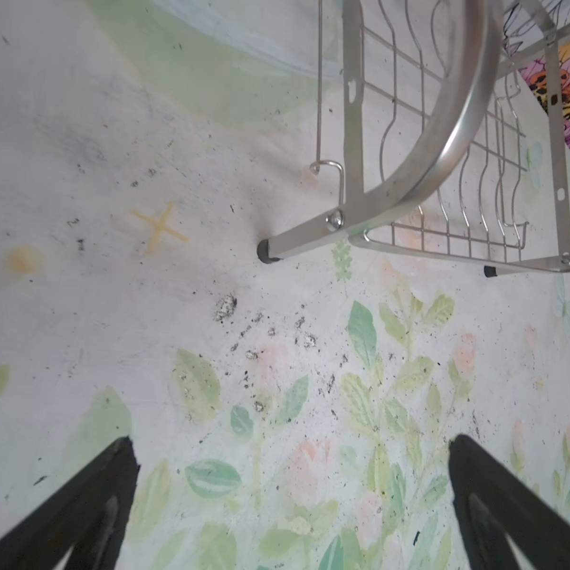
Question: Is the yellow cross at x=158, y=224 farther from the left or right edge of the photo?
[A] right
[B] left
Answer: [A]

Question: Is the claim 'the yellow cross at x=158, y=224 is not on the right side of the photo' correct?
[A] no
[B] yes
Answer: [B]

